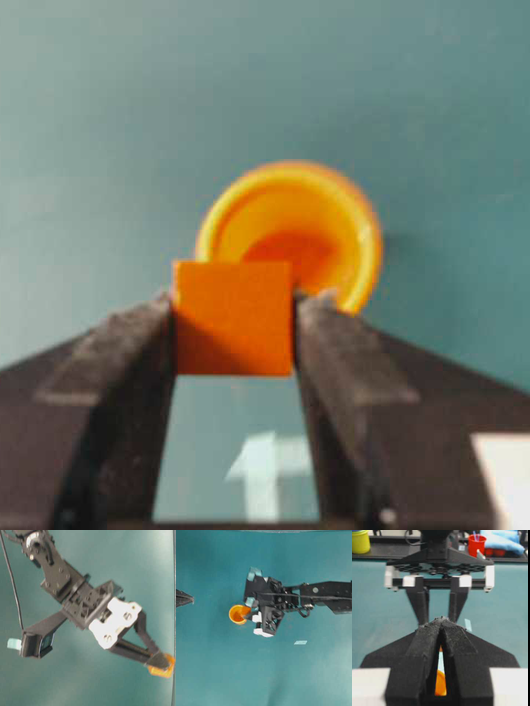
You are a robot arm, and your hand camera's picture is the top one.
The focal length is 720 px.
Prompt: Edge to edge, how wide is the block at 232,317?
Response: 2.3 centimetres

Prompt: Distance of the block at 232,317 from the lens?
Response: 14.5 centimetres

